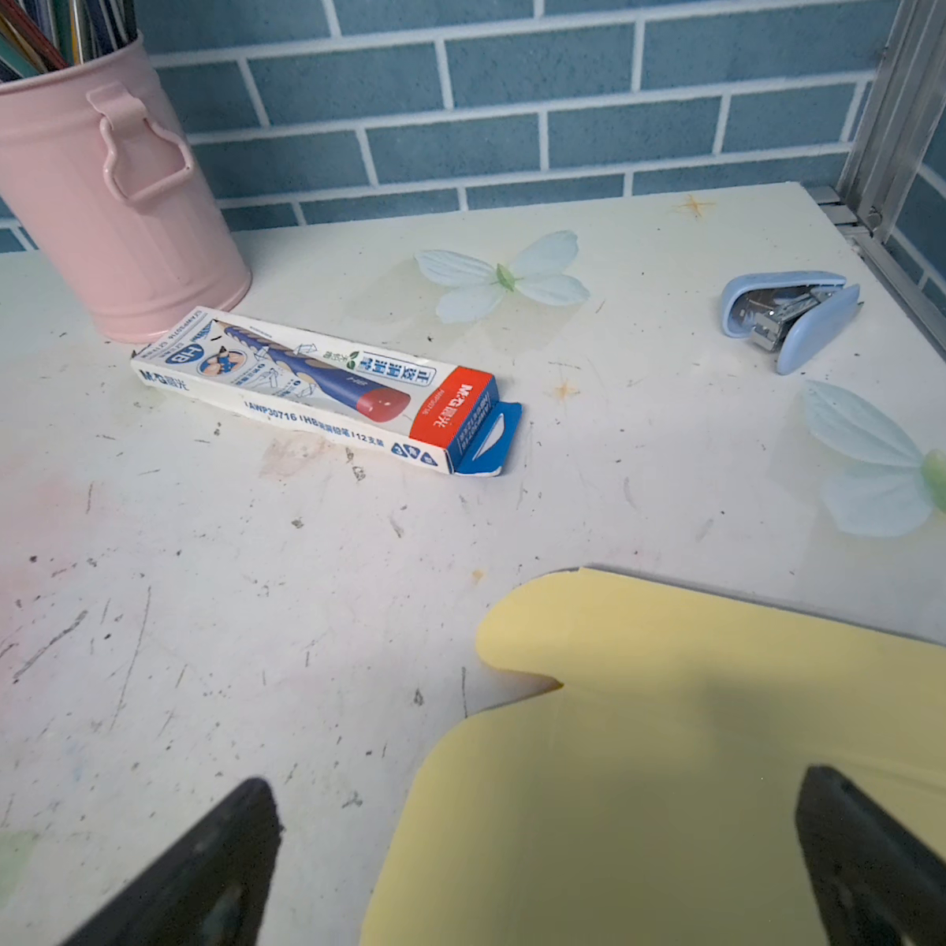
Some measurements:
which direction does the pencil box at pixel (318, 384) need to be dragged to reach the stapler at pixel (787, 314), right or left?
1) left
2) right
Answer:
2
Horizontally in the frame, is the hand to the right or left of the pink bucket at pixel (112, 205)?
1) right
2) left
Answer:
1
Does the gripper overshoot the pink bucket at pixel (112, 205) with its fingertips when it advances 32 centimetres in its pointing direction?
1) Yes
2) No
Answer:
1
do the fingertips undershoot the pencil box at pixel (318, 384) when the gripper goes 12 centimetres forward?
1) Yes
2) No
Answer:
1
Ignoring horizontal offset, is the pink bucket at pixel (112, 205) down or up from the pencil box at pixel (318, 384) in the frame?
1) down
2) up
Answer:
2
